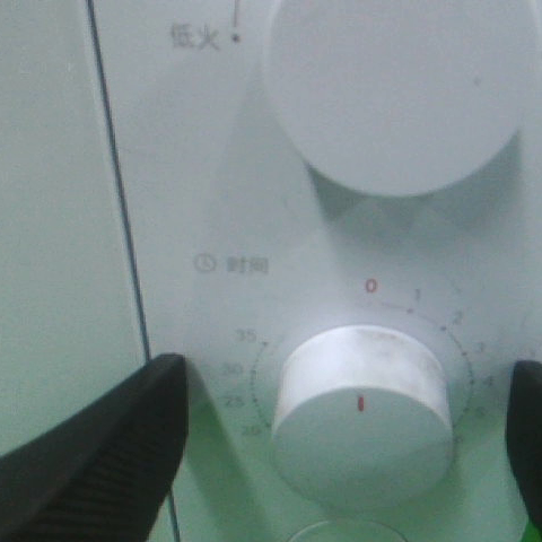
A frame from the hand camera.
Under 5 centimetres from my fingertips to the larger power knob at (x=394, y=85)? nope
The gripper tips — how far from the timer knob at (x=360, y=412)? roughly 1.5 centimetres
